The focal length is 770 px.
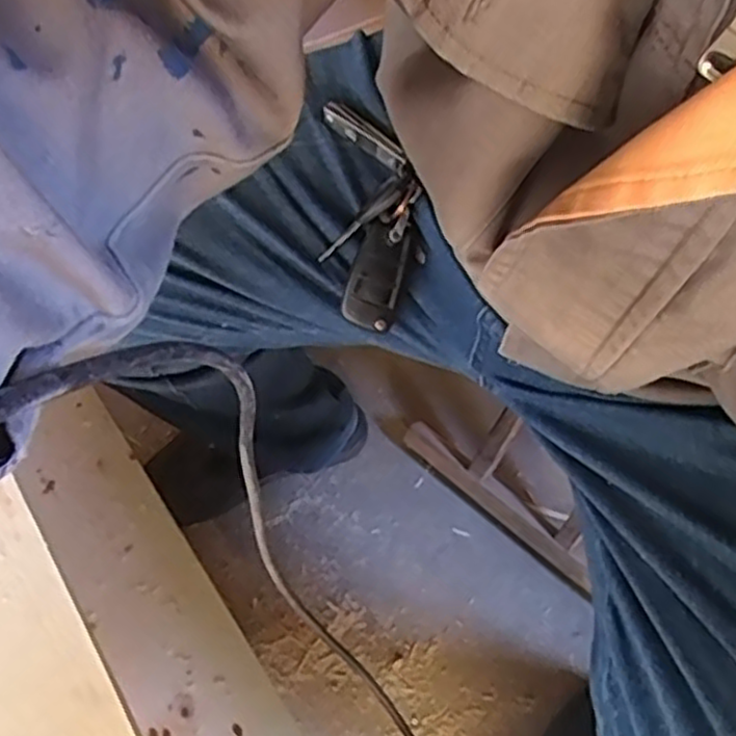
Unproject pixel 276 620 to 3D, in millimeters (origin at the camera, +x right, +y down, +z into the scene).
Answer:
(-94, 258, 783)

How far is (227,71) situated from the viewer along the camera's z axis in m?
0.249

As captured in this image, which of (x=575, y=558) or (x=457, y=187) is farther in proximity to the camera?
(x=575, y=558)

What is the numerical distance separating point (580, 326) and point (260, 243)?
255mm

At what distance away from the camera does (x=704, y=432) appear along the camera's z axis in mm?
370

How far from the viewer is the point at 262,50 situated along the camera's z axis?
0.228 meters

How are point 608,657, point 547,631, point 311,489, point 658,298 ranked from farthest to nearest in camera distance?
point 311,489 → point 547,631 → point 608,657 → point 658,298

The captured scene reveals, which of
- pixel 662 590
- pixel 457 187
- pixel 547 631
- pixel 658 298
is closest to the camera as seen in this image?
pixel 658 298

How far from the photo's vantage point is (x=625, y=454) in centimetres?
40.6

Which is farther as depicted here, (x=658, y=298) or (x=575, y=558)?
(x=575, y=558)

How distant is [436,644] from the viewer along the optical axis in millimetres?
756

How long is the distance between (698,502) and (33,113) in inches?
12.97

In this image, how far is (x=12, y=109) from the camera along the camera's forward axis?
0.166 meters

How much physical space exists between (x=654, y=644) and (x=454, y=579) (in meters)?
0.456

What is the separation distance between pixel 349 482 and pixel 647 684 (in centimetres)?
54.5

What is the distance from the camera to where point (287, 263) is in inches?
19.03

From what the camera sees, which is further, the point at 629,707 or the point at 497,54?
the point at 629,707

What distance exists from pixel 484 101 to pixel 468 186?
0.039 m

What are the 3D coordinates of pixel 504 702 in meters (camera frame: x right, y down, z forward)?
(0.129, 0.316, 0.723)

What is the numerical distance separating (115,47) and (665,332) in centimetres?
18.3

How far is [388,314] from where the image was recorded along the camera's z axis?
1.544ft

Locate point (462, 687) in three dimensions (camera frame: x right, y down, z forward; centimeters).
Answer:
(9.0, 30.6, 73.3)

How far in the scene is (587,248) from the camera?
9.67 inches
